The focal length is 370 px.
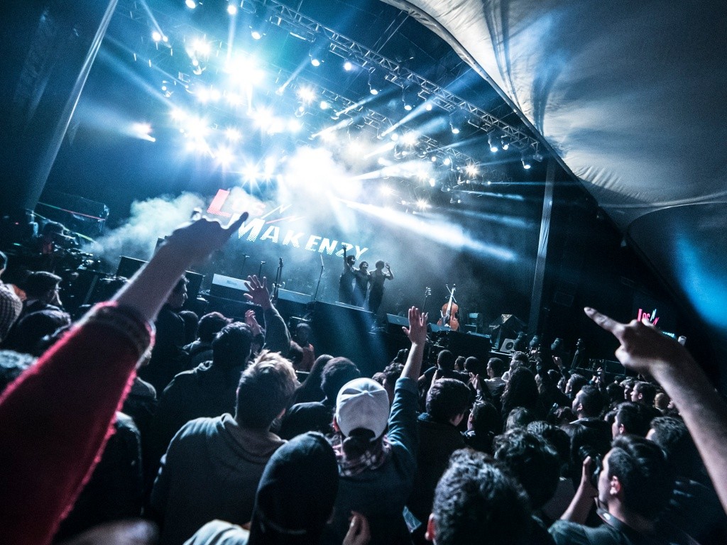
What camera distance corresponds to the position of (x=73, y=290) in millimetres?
5484

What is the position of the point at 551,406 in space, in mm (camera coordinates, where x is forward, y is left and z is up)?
(4555, -2341, -1662)

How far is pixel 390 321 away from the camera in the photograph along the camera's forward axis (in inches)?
311

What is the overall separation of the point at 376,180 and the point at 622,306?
1039 cm

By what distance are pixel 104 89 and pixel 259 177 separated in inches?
219

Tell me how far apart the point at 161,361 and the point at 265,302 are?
3.10ft

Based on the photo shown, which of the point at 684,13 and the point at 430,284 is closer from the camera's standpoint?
the point at 684,13

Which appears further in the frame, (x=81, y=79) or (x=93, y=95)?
(x=93, y=95)

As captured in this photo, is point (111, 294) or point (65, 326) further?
point (111, 294)

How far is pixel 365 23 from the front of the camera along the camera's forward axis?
8109 millimetres

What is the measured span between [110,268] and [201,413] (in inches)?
476

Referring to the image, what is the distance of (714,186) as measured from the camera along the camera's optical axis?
518 centimetres

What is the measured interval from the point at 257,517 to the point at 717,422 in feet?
3.52

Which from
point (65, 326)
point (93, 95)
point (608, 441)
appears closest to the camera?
point (65, 326)

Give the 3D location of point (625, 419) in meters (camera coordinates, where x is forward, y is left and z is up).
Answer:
(2.75, -1.96, -1.10)

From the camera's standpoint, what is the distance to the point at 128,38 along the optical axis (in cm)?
975

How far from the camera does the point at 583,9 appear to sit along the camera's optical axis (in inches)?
135

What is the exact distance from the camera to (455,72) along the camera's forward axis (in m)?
8.52

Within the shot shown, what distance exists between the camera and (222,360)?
2320mm

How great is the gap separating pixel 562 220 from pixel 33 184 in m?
12.8

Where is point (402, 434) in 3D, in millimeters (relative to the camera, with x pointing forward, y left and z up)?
(1851, -199, -819)

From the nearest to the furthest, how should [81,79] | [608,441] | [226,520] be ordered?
[226,520], [608,441], [81,79]

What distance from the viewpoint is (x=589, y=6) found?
337 cm
